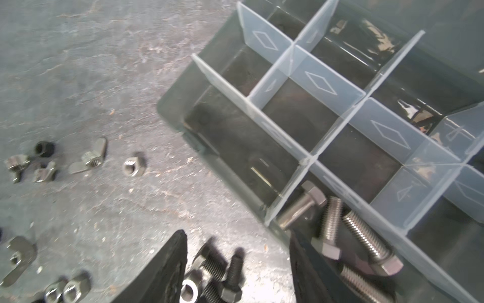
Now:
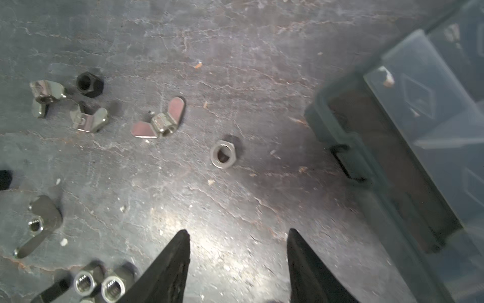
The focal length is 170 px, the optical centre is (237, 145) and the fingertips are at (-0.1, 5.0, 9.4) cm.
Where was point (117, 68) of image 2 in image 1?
[62, 131]
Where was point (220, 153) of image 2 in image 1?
[133, 167]
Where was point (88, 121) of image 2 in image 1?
[44, 173]
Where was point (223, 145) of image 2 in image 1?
[129, 160]
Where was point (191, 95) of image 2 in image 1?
[110, 133]
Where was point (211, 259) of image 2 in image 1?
[140, 249]
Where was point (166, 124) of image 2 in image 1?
[91, 158]
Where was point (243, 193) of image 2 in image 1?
[153, 191]
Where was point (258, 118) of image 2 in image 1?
[155, 134]
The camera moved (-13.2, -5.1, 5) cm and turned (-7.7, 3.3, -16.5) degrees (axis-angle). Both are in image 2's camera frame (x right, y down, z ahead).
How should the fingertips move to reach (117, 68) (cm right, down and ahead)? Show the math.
Same point in image 1: (62, 131)
Lens distortion: small
Corrected for the turn = (62, 131) rotated by (7.7, -3.3, 16.5) degrees = (49, 50)
Parallax in x = 49 - 117 = -68 px
Pixels from centre = 49 - 237 = -188 px
Depth = (focal length * move right - pixels from centre * move ahead) / parallax = (170 * (-13.2) - (-188) * 5) / (-68) = (-2244 - (-940)) / (-68) = -1304 / (-68) = 19.2 cm
Right of the camera ~ -13.7 cm
Down from the camera ~ -8.1 cm
Offset = (right, down, depth) - fingertips = (-13.7, -8.1, 19.2) - (-0.1, 5.0, 9.4) = (-13.6, -13.1, 9.8) cm
Between the fingers? no
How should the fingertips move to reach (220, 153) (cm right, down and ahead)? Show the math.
Same point in image 1: (133, 167)
Lens distortion: small
Corrected for the turn = (133, 167) rotated by (7.7, -3.3, 16.5) degrees = (120, 112)
Parallax in x = 120 - 220 = -100 px
Pixels from centre = 120 - 237 = -117 px
Depth = (focal length * move right - pixels from centre * move ahead) / parallax = (170 * (-13.2) - (-117) * 5) / (-100) = (-2244 - (-585)) / (-100) = -1659 / (-100) = 16.6 cm
Right of the camera = (x - centre x) * depth / focal length = (220 - 237) * 16.6 / 170 = -1.7 cm
Down from the camera = (y - centre y) * depth / focal length = (153 - 145) * 16.6 / 170 = 0.8 cm
Offset = (right, down, depth) - fingertips = (-1.7, 0.8, 16.6) - (-0.1, 5.0, 9.4) = (-1.6, -4.2, 7.2) cm
Between the fingers? no
